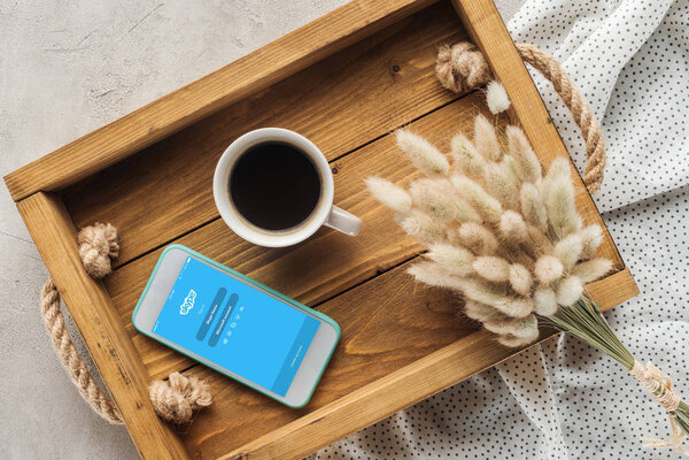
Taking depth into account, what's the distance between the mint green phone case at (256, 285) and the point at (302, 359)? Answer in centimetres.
approx. 6.2cm
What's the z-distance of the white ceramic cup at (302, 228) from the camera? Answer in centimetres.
approx. 56.0cm
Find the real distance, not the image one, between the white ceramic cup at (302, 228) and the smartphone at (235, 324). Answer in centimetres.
approx. 8.9cm
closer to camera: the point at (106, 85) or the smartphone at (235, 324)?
the smartphone at (235, 324)
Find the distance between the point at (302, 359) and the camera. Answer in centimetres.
approx. 58.1cm
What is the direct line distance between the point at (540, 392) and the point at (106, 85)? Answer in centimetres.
approx. 43.3cm
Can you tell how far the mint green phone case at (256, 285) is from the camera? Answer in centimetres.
approx. 58.3cm
